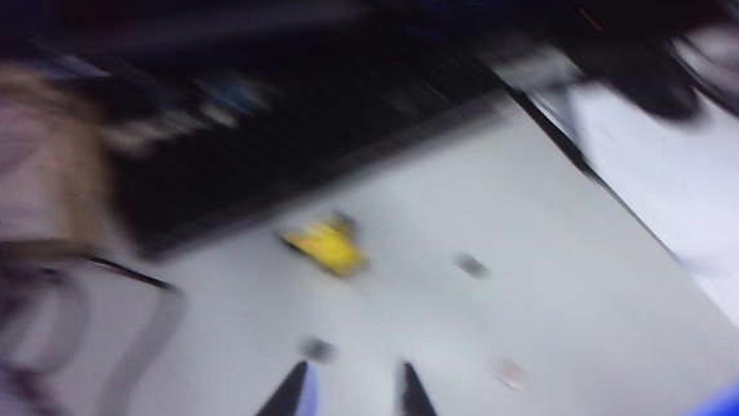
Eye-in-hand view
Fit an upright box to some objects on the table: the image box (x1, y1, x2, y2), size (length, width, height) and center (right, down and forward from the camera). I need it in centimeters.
1. yellow object: [280, 216, 365, 276], [7.2, 6.1, 2.4], [-3.7, 2.6, 52.9] cm

